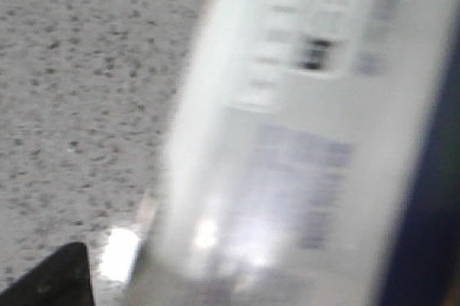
How far past the fingertips, in the pointing direction, is the can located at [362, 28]? Give it in cm. Tell me briefly.
Roughly 0.8 cm ahead of the tips.

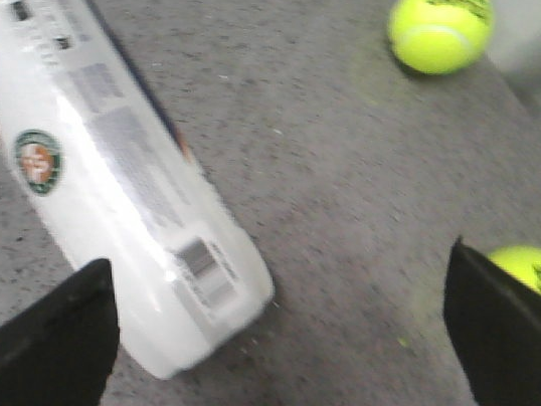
How far past the fingertips, in the pointing direction, is the ball located at [441, 19]? Give it in cm. Tell me briefly.
Roughly 23.9 cm ahead of the tips.

